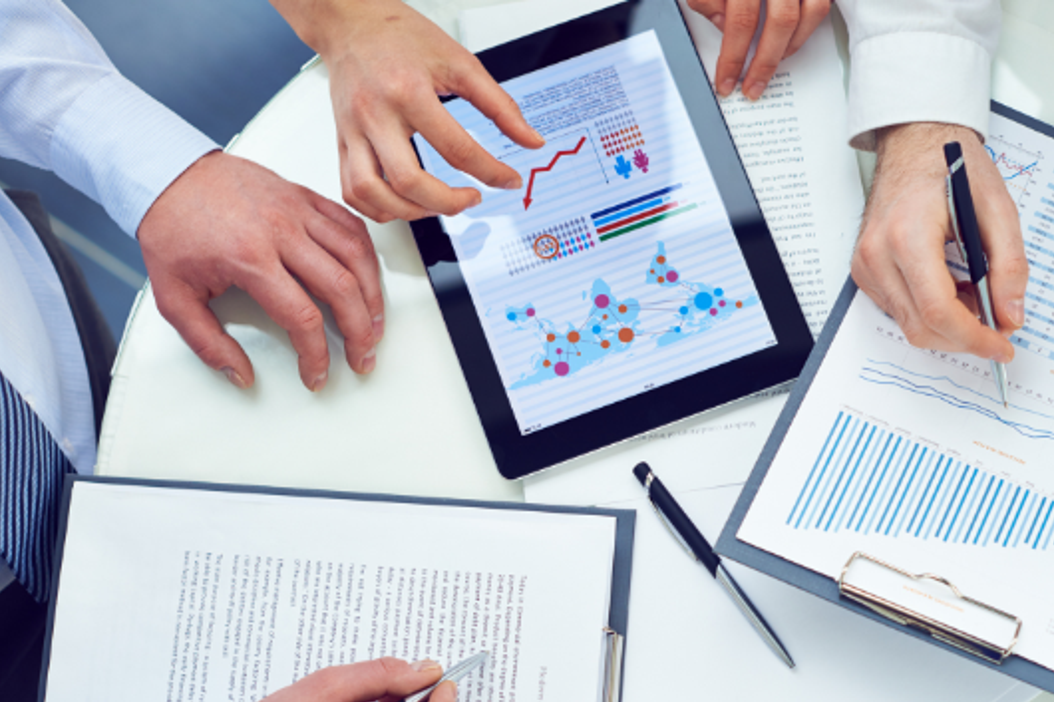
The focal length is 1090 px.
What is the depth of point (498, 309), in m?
0.623
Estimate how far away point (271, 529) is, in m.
0.593
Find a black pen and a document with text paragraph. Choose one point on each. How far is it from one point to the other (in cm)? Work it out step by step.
Black pen: pixel (971, 245), depth ≈ 54.7 cm
Document with text paragraph: pixel (343, 605), depth ≈ 58.2 cm
Offset in the image plane ≈ 37.4 cm
Depth offset = 58.2 - 54.7 = 3.5 cm
Straight-line distance = √(offset in the image plane² + depth offset²) = √(37.4² + 3.5²) = 37.6 cm
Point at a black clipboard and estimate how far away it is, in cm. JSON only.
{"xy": [937, 633], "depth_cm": 52.9}
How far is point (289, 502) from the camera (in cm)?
59.6
